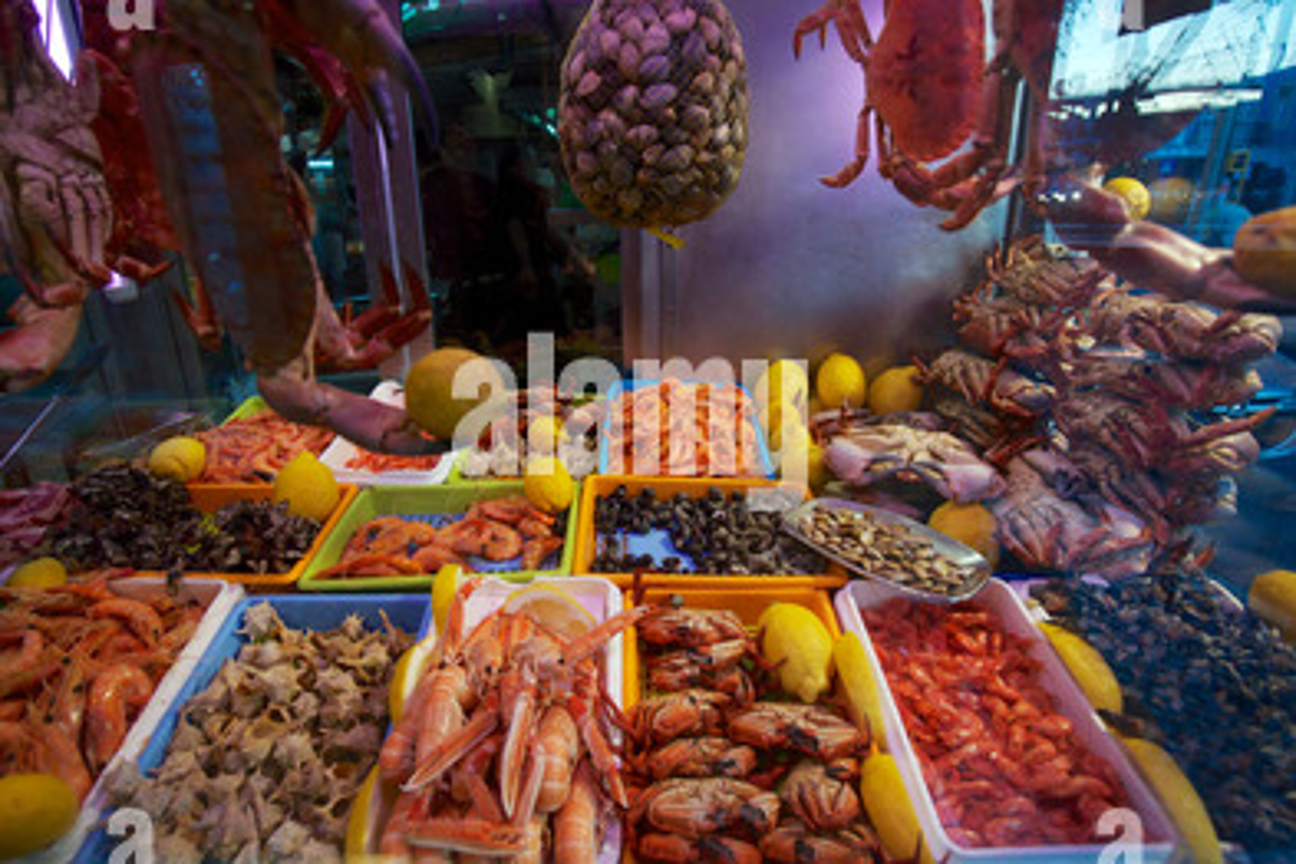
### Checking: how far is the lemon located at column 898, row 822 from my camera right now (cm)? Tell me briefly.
Maybe 56.1 cm.

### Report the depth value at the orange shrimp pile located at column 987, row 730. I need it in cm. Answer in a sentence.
It's roughly 67.0 cm from the lens.

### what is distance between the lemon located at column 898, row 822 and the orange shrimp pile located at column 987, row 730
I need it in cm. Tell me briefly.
~15.5 cm

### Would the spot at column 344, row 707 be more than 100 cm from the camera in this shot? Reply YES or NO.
NO

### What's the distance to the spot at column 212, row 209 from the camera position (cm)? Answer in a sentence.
The depth is 42.4 cm.

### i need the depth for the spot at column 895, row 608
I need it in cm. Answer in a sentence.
The depth is 81.1 cm.

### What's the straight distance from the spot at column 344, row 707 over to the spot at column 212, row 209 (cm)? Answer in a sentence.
It comes to 41.0 cm.

